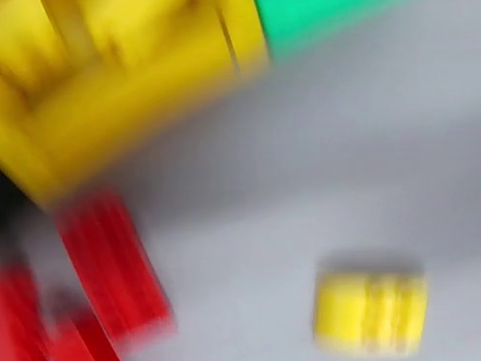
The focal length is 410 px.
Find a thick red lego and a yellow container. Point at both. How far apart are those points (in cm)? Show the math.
Thick red lego: at (106, 252), depth: about 17.4 cm
Yellow container: at (53, 79), depth: about 18.1 cm
Difference across the image: about 9.3 cm
Depth difference = 18.1 - 17.4 = 0.7 cm
Straight-line distance = sqrt(difference across the image^2 + depth difference^2) = sqrt(9.3^2 + 0.7^2) = 9.3 cm
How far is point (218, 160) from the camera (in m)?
0.20
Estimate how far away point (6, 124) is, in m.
0.13
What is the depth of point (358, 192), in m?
0.21
